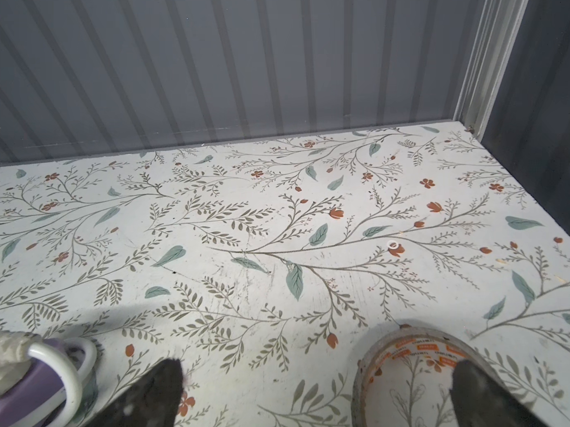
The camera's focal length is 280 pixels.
[request] Is the tape roll at x=419, y=339 located on the left relative to the gripper in this image? (Y/N)
[reply] N
[request] what's the side-to-side gap from the fingers to the purple strip at x=33, y=399
[reply] left by 0.166 m
[request] Estimate how much forward motion is left before the fingertips draw even with the tape roll at x=419, y=339.
[reply] 0.068 m
